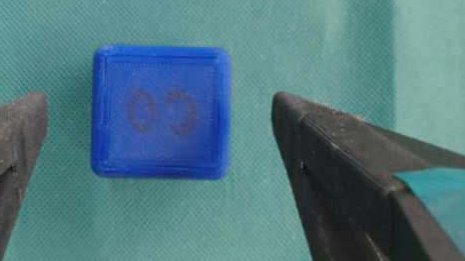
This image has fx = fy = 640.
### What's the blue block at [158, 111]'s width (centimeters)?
3.9

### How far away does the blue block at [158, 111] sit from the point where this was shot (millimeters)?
178

